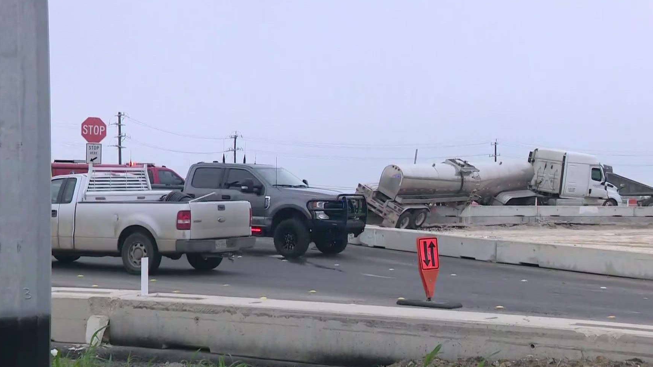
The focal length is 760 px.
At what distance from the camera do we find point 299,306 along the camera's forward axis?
6600 mm

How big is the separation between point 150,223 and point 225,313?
242 inches

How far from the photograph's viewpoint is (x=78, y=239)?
13.0 meters

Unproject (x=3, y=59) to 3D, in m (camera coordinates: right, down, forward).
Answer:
(-1.76, -0.68, 4.16)

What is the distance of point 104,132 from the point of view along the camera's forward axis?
19776mm

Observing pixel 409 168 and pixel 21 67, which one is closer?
pixel 21 67

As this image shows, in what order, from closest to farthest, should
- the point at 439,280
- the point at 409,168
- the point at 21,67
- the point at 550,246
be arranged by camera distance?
the point at 21,67 < the point at 439,280 < the point at 550,246 < the point at 409,168

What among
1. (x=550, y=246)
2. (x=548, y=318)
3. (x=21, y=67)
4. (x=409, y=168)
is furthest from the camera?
(x=409, y=168)

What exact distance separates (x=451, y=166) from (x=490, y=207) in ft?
7.79

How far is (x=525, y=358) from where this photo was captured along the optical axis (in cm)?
559

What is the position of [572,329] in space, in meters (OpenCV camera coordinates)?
(1.84, 1.09, 5.60)

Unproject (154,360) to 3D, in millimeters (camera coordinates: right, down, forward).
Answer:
(-1490, 1537, 6581)

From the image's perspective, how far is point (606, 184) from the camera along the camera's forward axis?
3439cm

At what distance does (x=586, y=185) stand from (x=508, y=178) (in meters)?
4.49

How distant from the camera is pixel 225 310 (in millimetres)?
6612

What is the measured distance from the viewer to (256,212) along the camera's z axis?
15956 millimetres

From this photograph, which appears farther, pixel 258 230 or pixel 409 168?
pixel 409 168

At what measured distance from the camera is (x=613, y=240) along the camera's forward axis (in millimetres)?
22071

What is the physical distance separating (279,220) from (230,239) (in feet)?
10.1

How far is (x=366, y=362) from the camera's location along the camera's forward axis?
6.13 metres

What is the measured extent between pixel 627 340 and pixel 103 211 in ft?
31.2

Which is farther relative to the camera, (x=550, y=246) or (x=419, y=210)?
(x=419, y=210)

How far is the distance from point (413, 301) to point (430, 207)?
19.0 metres
